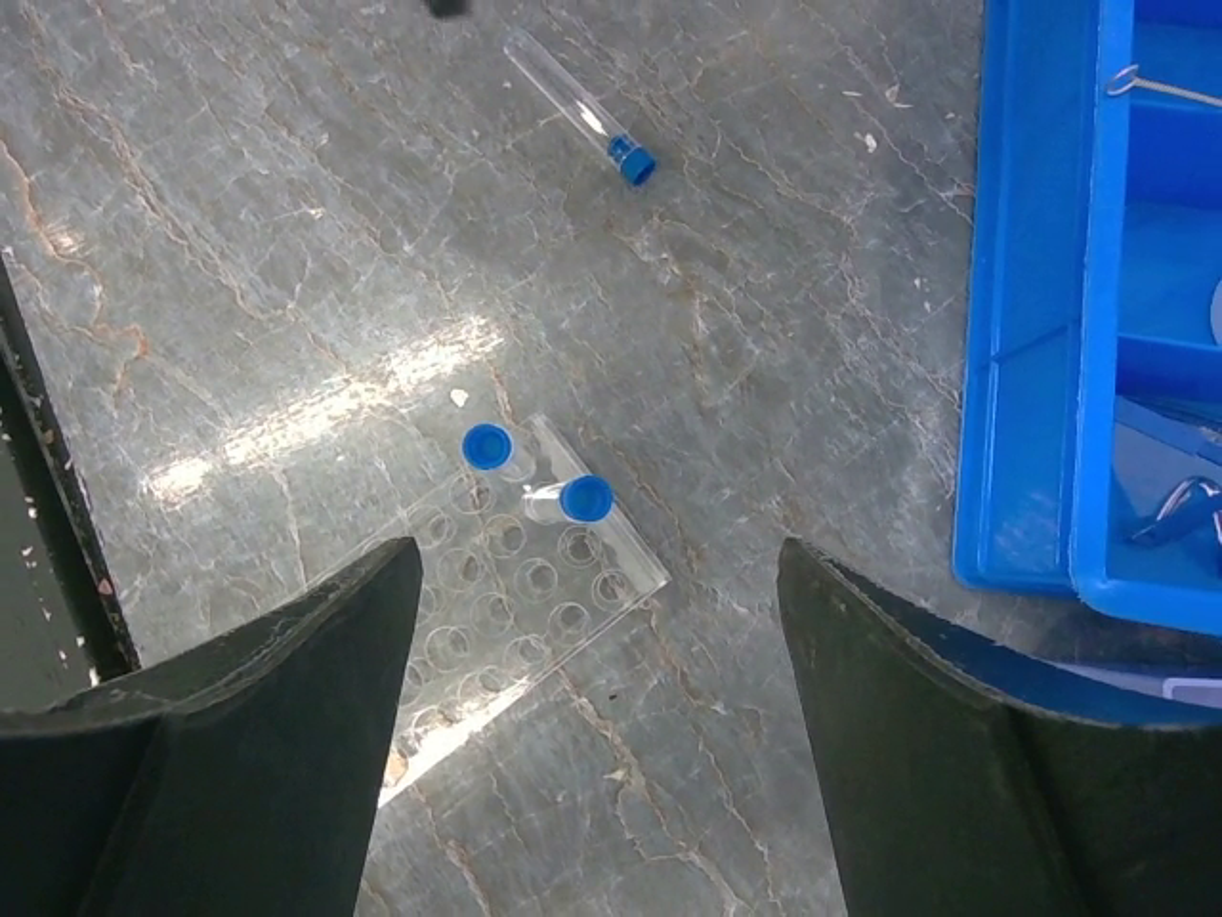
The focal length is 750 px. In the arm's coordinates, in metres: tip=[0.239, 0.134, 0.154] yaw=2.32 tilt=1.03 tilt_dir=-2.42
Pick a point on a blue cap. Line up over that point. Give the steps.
Blue cap: at (587, 497)
Spot straight below the gripper: (587, 575)
Offset right in the picture: about -0.001 m
Offset up in the picture: about 0.019 m
Picture right, in the arm's axes = (cos(yaw), sin(yaw)) = (cos(2.32), sin(2.32)) = (-0.681, 0.732)
Picture up, in the arm's axes = (-sin(yaw), cos(yaw)) = (-0.732, -0.681)
Move = offset right * picture right + offset up * picture up = -0.001 * (-0.681, 0.732) + 0.019 * (-0.732, -0.681) = (-0.013, -0.014) m
Goal = tip + move = (0.239, 0.134) + (-0.013, -0.014) = (0.226, 0.120) m
Distance to move = sqrt((-0.013)^2 + (-0.014)^2) = 0.019 m
Lined up before the move (within 0.02 m)? 0.019 < 0.02, so yes
